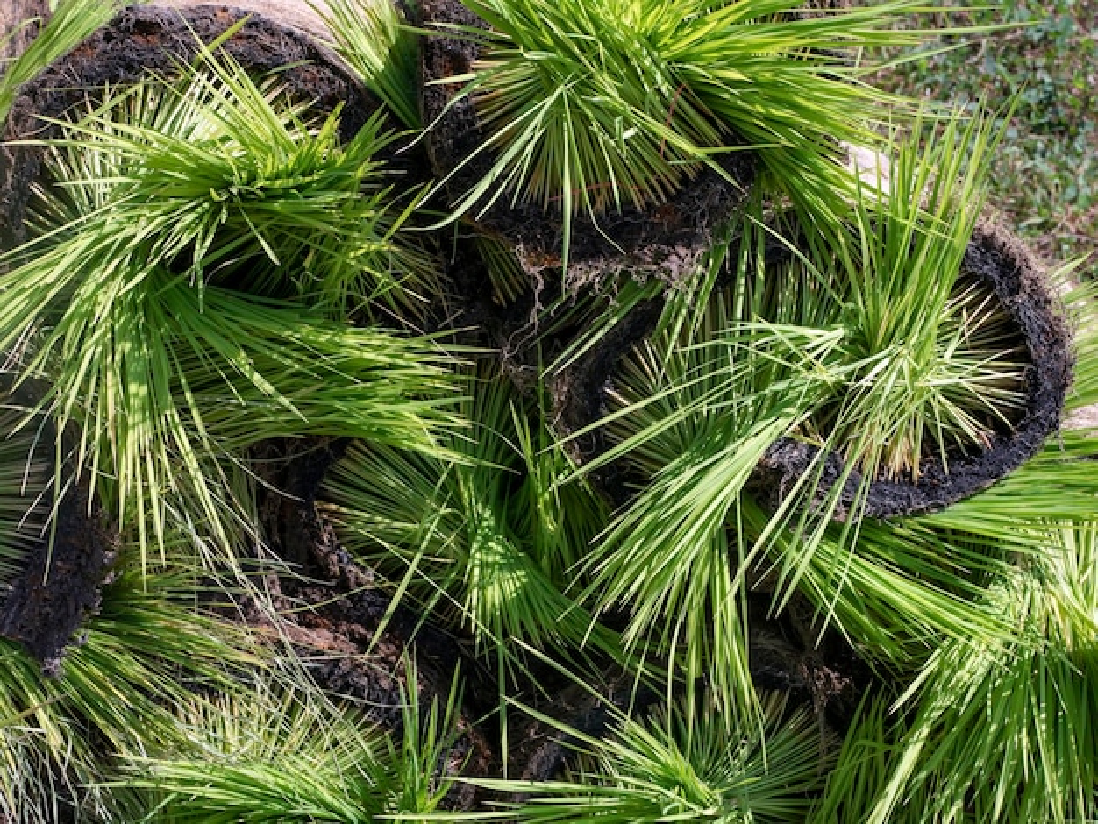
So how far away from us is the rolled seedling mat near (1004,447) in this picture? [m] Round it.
1.03
